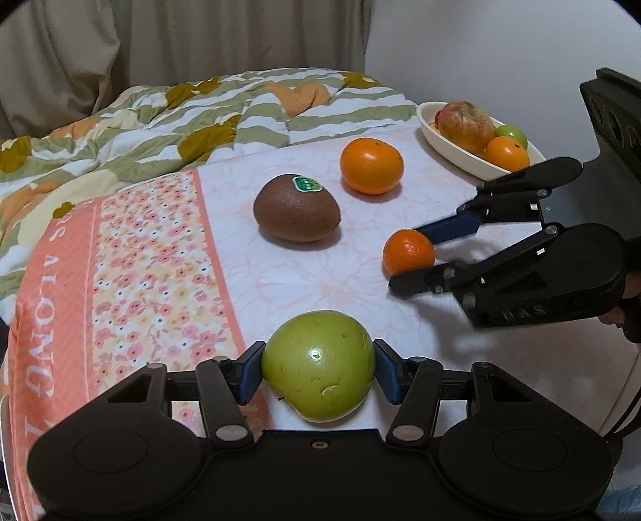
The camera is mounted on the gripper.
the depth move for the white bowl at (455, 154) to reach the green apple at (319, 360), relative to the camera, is closer
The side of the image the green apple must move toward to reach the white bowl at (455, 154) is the right.
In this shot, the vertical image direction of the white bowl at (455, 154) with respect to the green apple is up.
